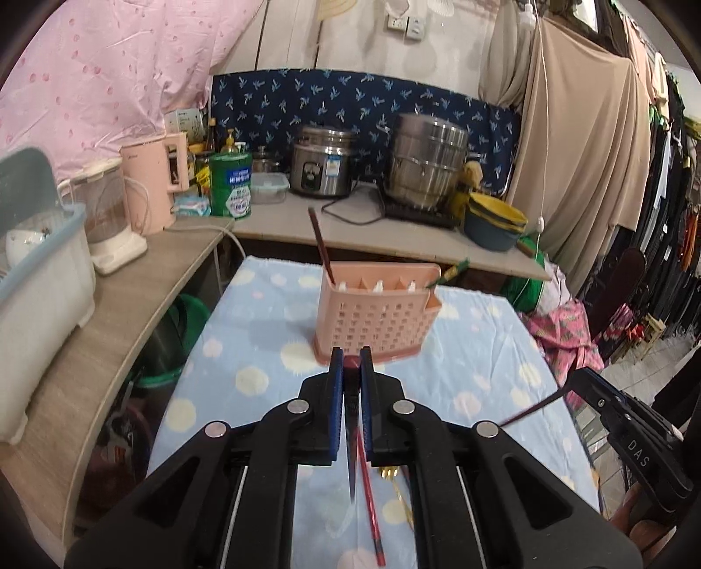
[request] Could you estimate how far the curved wooden counter near column 132, row 298 is from the camera? (in m) Number only.
[reply] 0.363
[request] Is it the case that the rice cooker near column 322, row 165 is closer to the camera than the pink kettle near column 154, row 183? (yes/no)
[reply] no
[request] Find the distance between the spot at column 202, row 137 and the camera. (in m) Number only.
[reply] 0.951
[request] What's the depth to the pink perforated utensil basket near column 376, row 320? (in m) Number only.
[reply] 0.360
[request] How much farther than the gold fork near column 390, row 472 is the dotted blue tablecloth near column 245, row 349 from the camera? (in m) Number only.
[reply] 0.119
